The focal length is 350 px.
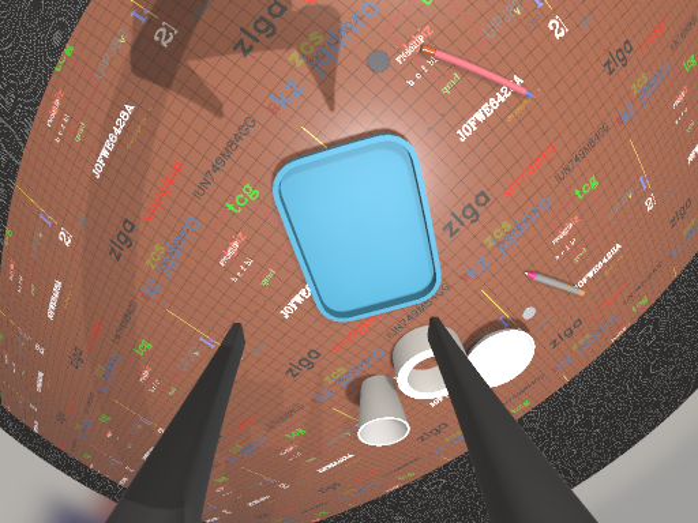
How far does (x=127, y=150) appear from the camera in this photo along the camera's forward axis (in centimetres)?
33.2

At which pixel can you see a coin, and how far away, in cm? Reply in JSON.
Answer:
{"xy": [378, 60], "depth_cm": 30.6}

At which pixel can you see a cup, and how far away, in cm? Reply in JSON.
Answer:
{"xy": [381, 406], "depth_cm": 44.4}

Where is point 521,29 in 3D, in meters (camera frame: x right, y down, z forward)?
(0.190, -0.256, 0.288)

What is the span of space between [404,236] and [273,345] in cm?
23.7

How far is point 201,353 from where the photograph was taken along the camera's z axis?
0.475 meters

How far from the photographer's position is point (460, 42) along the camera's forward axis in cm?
29.8

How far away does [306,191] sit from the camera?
0.367m

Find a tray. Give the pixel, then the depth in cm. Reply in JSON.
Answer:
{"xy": [360, 226], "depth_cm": 39.0}

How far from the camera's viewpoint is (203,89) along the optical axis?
0.310 metres

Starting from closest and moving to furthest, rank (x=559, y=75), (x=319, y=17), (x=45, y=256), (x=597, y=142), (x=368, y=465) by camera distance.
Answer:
(x=319, y=17), (x=559, y=75), (x=597, y=142), (x=45, y=256), (x=368, y=465)

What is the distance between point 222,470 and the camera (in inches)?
25.63

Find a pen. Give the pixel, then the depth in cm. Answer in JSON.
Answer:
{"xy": [475, 70], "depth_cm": 30.5}

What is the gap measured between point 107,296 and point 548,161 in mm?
627

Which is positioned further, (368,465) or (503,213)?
(368,465)

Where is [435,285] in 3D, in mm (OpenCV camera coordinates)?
(106, 29, 415)

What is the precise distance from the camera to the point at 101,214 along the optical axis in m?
0.365

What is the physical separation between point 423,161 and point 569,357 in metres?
0.461

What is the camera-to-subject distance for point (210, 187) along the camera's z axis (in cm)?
36.1

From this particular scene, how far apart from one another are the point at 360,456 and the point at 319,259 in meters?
0.459

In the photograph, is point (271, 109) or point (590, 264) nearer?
point (271, 109)

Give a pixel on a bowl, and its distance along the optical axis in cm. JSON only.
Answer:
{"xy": [502, 356], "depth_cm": 50.2}
